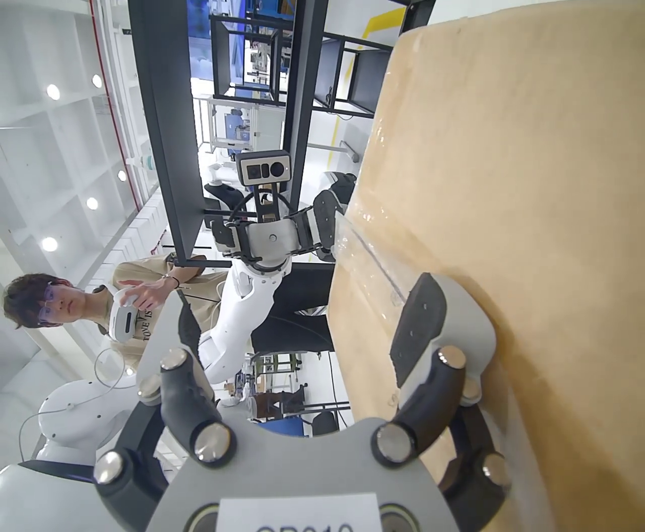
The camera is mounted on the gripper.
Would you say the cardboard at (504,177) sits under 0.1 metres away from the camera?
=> yes
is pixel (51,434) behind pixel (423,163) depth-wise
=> yes
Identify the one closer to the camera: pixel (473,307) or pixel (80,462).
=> pixel (473,307)
